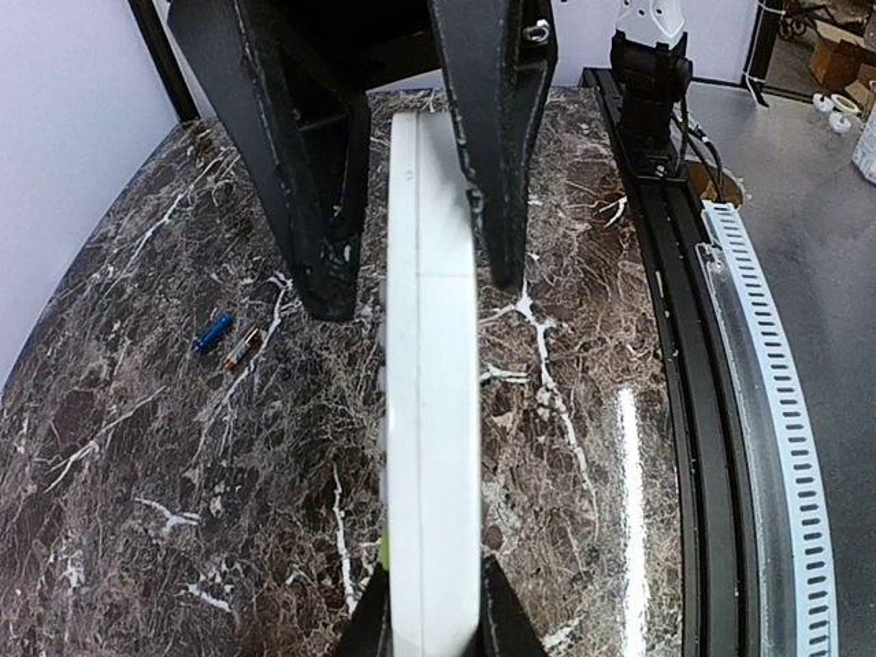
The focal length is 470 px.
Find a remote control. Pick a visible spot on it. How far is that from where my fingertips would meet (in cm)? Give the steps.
Where the fingertips would meet: at (437, 578), depth ≈ 9.2 cm
Remote control: at (431, 409), depth ≈ 7.3 cm
Ahead = object depth - fingertip depth = 7.3 - 9.2 = -1.9 cm
Right of the fingertips ≈ -0.2 cm
Down from the fingertips ≈ -4.2 cm
Total distance = sqrt(ahead^2 + right^2 + down^2) = sqrt((-1.9)^2 + (-0.2)^2 + (-4.2)^2) = 4.6 cm
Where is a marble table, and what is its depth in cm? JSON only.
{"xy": [151, 520], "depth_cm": 30.6}
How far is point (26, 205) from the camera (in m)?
0.459
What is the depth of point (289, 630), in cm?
25.5
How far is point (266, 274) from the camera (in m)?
0.445
